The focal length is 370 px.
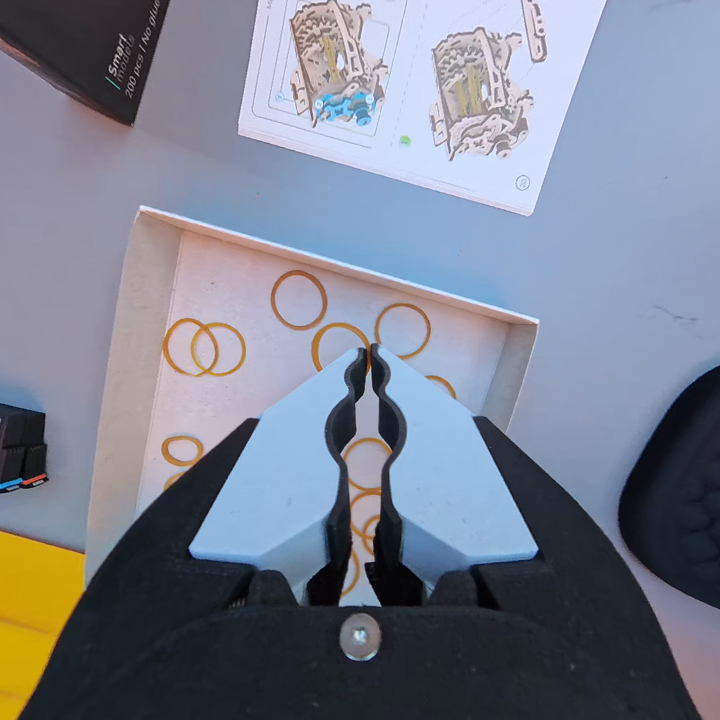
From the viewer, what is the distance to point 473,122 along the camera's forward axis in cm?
16.9

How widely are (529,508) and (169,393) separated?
0.185 m

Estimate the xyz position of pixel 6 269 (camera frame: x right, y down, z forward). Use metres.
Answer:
(-0.180, -0.045, 0.196)

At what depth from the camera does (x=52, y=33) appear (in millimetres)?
135

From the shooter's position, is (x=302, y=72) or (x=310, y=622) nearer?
(x=310, y=622)

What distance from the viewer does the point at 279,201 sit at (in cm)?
18.1

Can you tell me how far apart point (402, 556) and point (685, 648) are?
243 mm

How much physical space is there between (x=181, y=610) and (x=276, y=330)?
144 millimetres

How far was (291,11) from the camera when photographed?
0.557 ft

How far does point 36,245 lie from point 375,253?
0.171 metres

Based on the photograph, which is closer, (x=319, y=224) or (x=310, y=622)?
(x=310, y=622)

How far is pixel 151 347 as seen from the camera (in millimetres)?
186

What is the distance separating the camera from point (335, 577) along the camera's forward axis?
0.647 ft

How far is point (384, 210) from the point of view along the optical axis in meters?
0.177

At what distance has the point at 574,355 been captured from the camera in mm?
177

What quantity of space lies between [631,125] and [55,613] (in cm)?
34.4

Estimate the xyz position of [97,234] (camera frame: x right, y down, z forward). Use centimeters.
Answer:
(-12.9, -6.1, 19.0)

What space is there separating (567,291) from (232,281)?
16.3 centimetres

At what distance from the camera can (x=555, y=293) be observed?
175 millimetres

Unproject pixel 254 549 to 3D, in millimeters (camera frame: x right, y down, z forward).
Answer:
(-19, 34, 64)
